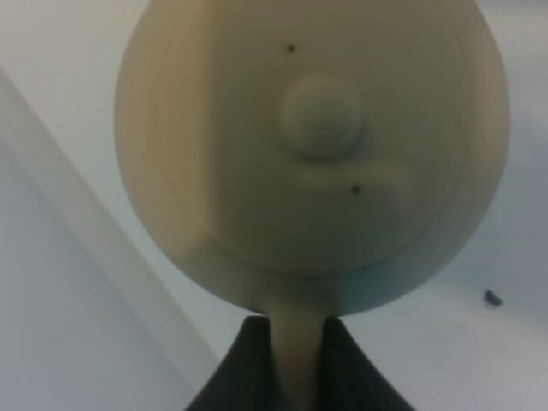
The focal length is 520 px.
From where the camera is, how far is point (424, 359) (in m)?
0.248

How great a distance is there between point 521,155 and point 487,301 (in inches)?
2.63

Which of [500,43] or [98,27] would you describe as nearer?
[500,43]

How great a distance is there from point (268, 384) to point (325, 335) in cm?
1.5

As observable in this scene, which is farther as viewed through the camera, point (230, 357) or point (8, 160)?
point (8, 160)

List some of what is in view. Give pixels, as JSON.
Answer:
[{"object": "brown teapot", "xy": [317, 154]}]

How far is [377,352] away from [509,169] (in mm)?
124

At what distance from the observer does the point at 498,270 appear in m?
0.202

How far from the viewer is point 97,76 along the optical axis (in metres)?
0.276

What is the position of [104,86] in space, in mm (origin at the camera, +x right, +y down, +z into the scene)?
(-93, -64, 278)

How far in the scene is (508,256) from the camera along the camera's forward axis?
0.196 m

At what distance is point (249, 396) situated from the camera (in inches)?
3.43

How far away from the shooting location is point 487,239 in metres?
0.197

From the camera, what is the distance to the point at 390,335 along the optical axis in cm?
25.2

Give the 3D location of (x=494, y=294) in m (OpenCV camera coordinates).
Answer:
(0.086, 0.035, 0.208)

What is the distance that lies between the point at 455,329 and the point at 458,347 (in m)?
0.010

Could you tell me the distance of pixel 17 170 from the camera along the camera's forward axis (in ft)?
1.129

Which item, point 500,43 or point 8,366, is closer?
point 500,43
